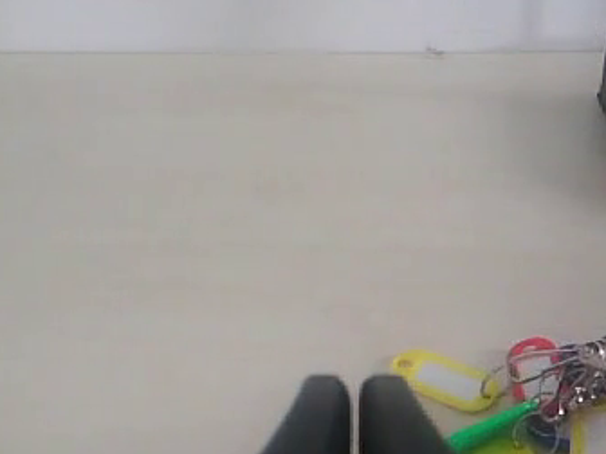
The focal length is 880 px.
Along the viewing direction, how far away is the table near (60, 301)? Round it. Somewhere near 18 in.
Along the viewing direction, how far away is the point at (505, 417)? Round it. Somewhere near 14 in.
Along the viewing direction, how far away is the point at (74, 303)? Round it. Somewhere near 18 in.
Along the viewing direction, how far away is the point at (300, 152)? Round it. Somewhere near 22 in.
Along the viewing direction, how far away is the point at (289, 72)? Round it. Somewhere near 26 in.
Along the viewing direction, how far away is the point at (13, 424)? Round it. Somewhere near 15 in.
